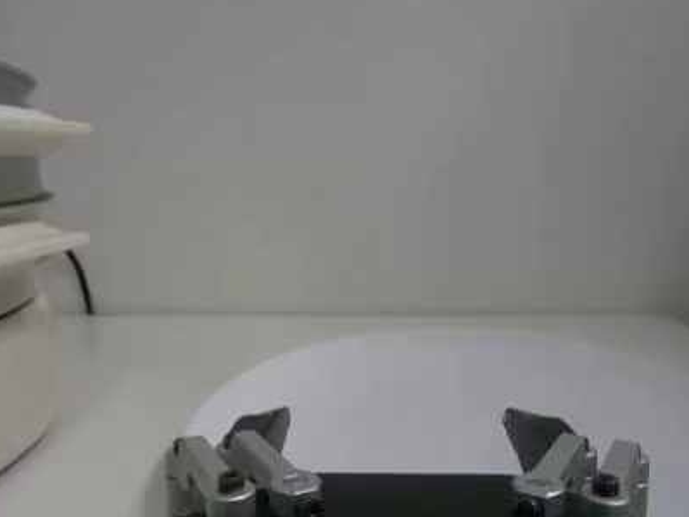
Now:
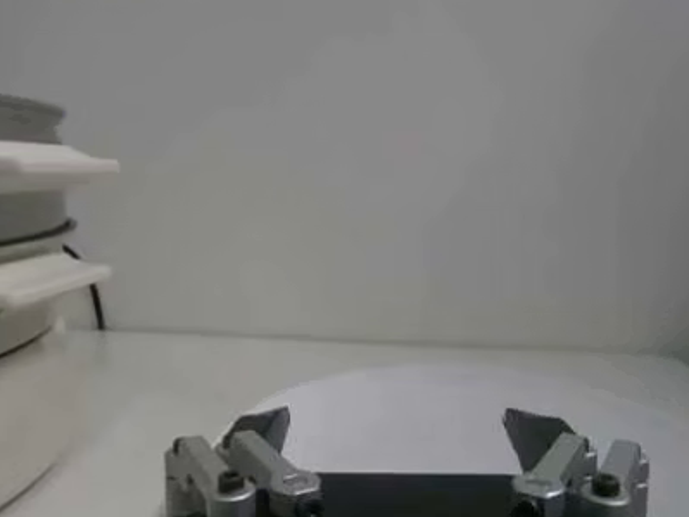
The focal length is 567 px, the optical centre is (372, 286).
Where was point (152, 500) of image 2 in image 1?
[142, 468]
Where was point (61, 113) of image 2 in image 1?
[30, 80]
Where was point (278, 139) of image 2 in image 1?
[260, 111]
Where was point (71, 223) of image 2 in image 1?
[48, 195]
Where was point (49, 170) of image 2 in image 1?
[16, 129]
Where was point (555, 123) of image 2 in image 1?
[539, 84]
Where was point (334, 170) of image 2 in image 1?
[317, 141]
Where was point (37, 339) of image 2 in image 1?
[16, 311]
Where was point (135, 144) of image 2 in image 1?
[115, 122]
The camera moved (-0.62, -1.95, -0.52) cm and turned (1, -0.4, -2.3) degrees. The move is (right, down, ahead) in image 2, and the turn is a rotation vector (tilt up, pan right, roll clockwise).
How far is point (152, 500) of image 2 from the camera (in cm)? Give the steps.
Same point in image 1: (142, 468)
Lens distortion: small
Without the rotation = (142, 468) rotated by (-1, 0.4, 2.3) degrees = (138, 469)
Parallax in y = 469 - 500 = -31 px
Pixels from centre = 469 - 286 = 183 px
Depth = (focal length * move down - pixels from centre * move ahead) / parallax = (567 * (-1.95) - 183 * (-0.52)) / (-31) = (-1105.65 - (-95.16)) / (-31) = -1010.49 / (-31) = 32.6 cm
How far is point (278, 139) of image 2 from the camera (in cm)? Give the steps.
Same point in image 1: (260, 111)
Lens distortion: small
Without the rotation = (260, 111) rotated by (-1, 0.4, 2.3) degrees = (272, 118)
Parallax in y = 118 - 139 = -21 px
Pixels from centre = 118 - 286 = -168 px
Depth = (focal length * move down - pixels from centre * move ahead) / parallax = (567 * (-1.95) - (-168) * (-0.52)) / (-21) = (-1105.65 - 87.36) / (-21) = -1193.01 / (-21) = 56.8 cm
